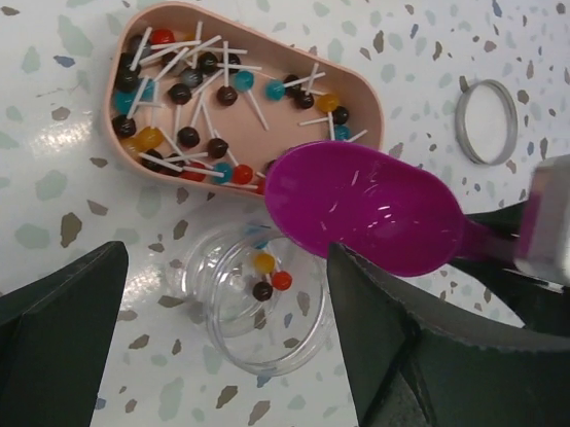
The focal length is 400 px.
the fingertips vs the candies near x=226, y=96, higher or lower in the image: lower
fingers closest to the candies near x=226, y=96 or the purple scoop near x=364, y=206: the purple scoop
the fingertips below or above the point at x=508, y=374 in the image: above
